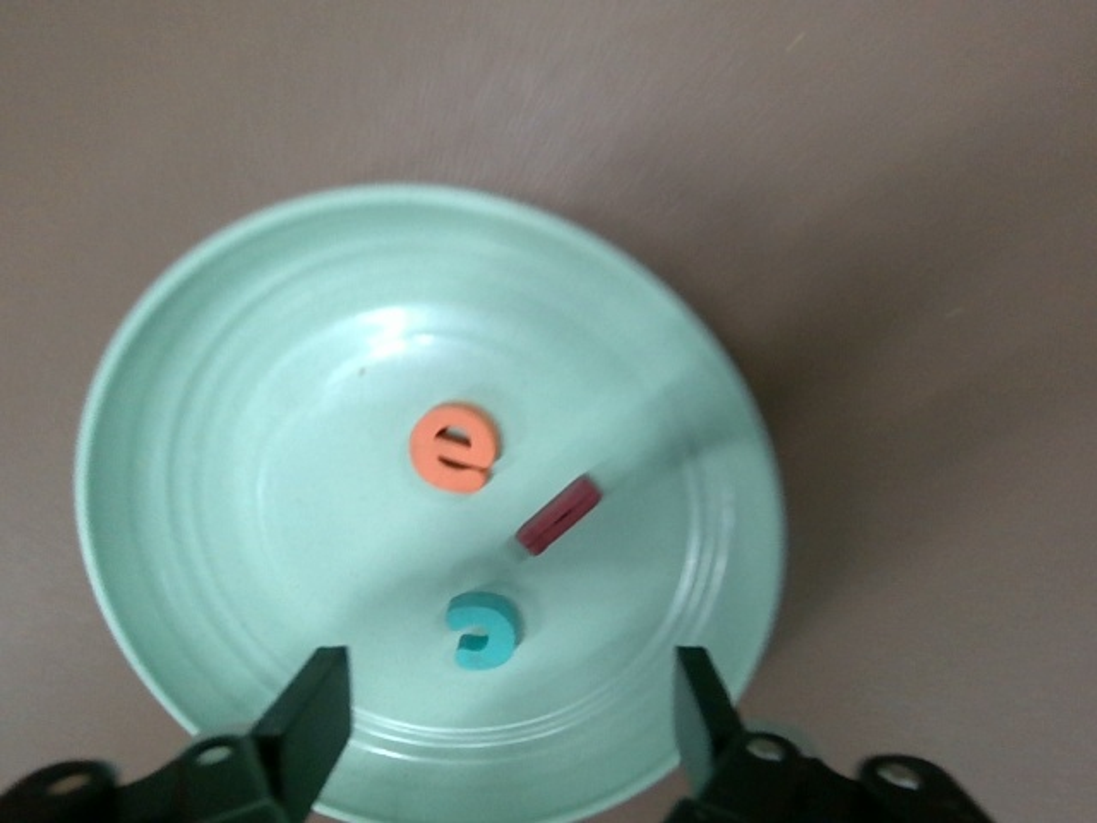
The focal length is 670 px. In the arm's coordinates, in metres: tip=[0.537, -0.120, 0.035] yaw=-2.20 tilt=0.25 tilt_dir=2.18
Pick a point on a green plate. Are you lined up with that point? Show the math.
Green plate: at (264, 527)
Spot straight below the gripper: (531, 578)
Offset right in the picture: about -0.083 m
Offset up in the picture: about 0.015 m
Picture right, in the arm's axes = (cos(yaw), sin(yaw)) = (cos(-2.20), sin(-2.20)) = (-0.589, -0.808)
Picture up, in the arm's axes = (-sin(yaw), cos(yaw)) = (0.808, -0.589)
Move = offset right * picture right + offset up * picture up = -0.083 * (-0.589, -0.808) + 0.015 * (0.808, -0.589) = (0.061, 0.058) m
New position = tip + move = (0.537, -0.120) + (0.061, 0.058) = (0.598, -0.062) m
Length of the move = sqrt(0.061^2 + 0.058^2) = 0.084 m
Lined up (within 0.02 m)? 0.084 >= 0.02, so no
